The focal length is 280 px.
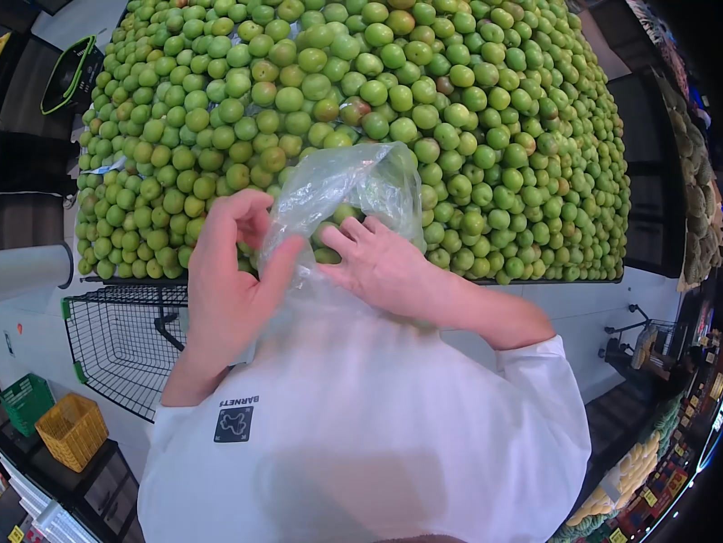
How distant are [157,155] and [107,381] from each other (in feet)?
3.204

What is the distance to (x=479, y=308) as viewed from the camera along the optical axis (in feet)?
0.909

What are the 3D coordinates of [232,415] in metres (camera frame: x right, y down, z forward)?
(-0.104, 0.120, 0.189)

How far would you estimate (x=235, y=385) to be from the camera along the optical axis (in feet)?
0.724

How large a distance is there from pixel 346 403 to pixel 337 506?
82 millimetres

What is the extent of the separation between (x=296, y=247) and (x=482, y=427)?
0.206 meters

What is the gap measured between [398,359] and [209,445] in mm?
182

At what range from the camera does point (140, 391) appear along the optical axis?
2.362 ft

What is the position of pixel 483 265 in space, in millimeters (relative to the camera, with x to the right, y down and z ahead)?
(224, -12, 474)

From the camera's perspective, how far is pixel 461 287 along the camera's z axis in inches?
10.84

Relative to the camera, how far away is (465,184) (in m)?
0.392

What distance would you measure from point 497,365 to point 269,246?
314 millimetres

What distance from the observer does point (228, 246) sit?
0.551 ft

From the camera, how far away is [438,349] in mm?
259

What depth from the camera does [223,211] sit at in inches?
6.44

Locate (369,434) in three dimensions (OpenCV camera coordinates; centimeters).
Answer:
(0.9, 11.3, 17.1)

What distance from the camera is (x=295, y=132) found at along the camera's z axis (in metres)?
0.351

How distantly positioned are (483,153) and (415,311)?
26.8 cm
